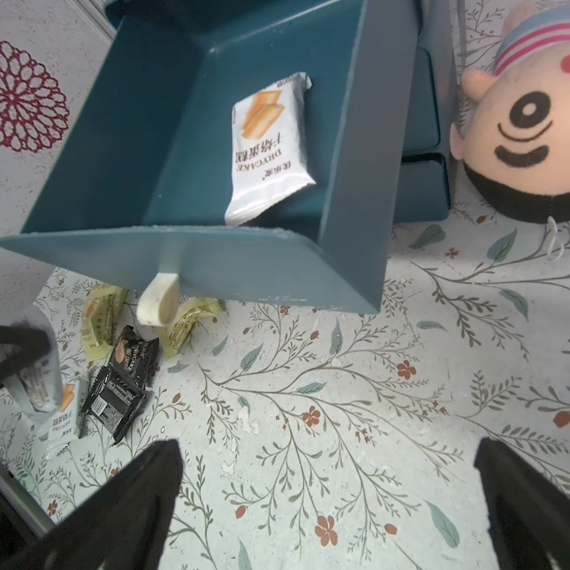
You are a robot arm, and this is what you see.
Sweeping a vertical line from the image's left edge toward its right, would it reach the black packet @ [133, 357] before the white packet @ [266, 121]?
yes
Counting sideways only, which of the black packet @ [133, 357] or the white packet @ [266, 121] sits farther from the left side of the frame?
the white packet
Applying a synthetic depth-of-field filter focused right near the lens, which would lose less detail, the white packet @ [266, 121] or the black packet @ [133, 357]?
the white packet
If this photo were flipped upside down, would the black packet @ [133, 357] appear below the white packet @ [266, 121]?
no
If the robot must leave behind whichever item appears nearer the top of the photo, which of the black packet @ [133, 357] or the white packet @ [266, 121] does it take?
the black packet
